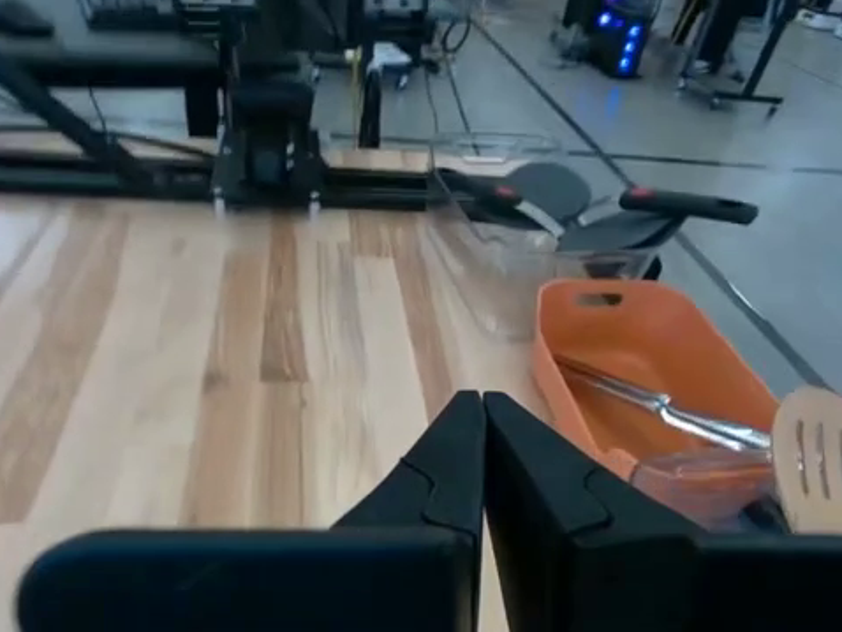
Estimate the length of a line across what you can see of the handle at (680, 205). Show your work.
True size ≈ 11.6 cm
Endpoints: (620, 197), (756, 215)
Size in the image = √((756 - 620)² + (215 - 197)²) = 137 px
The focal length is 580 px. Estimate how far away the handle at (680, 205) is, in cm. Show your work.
Distance from the camera = focal length × true size / size in the image = 580 × 11.6 / 137 = 49.1 cm
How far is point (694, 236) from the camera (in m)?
2.769
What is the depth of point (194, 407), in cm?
43.1
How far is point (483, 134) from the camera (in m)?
3.383
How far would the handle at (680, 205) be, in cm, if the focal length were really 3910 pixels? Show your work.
Distance from the camera = focal length × true size / size in the image = 3910 × 11.6 / 137 = 331.1 cm
